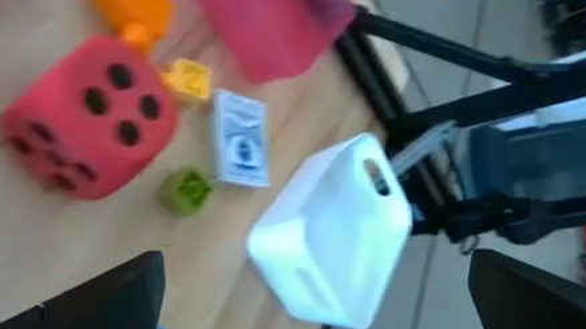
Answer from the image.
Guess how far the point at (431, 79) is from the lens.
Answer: 3.114 meters
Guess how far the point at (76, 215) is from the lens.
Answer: 0.309 meters
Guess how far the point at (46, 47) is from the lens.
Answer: 0.319 meters
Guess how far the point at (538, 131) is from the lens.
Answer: 2.530 meters
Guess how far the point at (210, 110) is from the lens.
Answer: 0.431 meters
